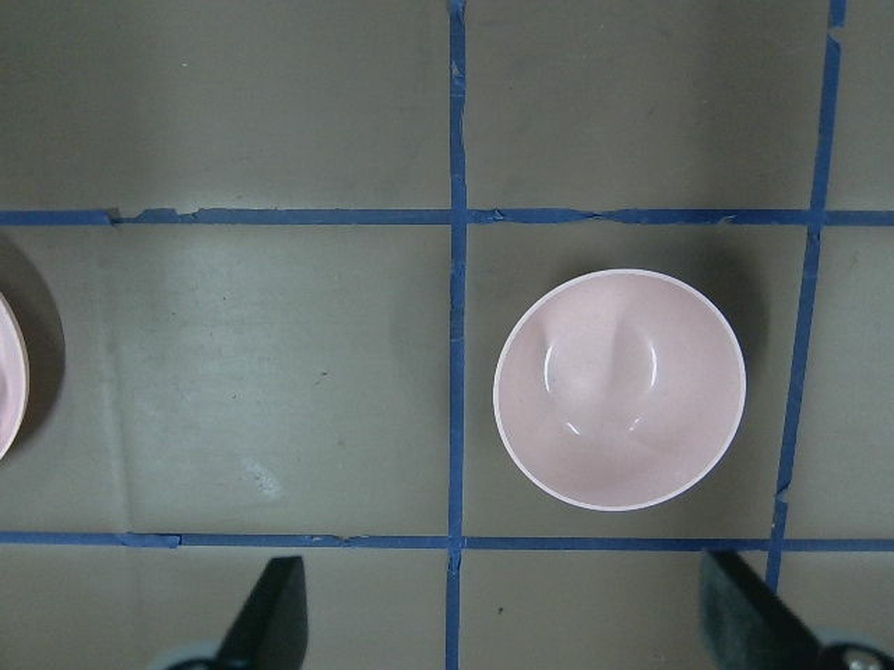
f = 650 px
Check: the bowl at (619, 380) lies to the left of the end effector?
[A] Yes [B] No
=> [B]
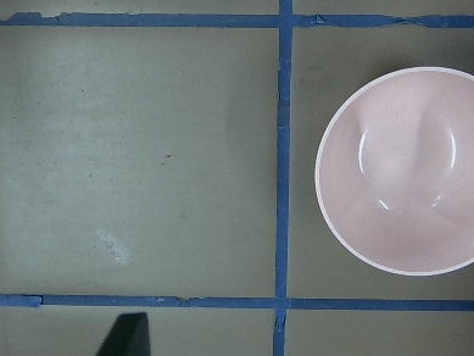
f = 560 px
Check: the bowl at (425, 156) lies to the left of the end effector?
[A] No [B] Yes
=> [A]
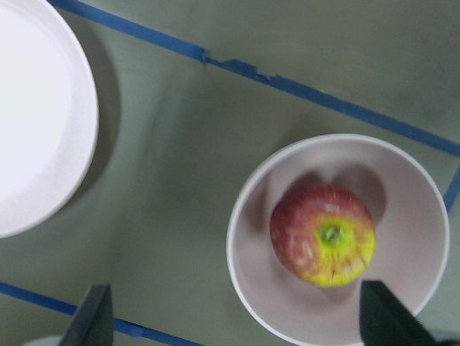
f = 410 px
Check: the plate at (9, 100) lies to the left of the end effector?
[A] Yes [B] No
=> [A]
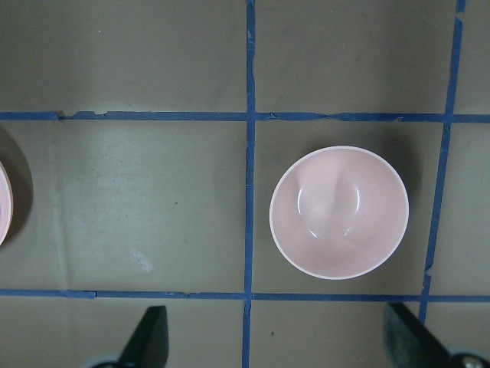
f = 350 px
Check: the bowl at (339, 211) lies to the left of the end effector?
[A] No [B] Yes
=> [A]
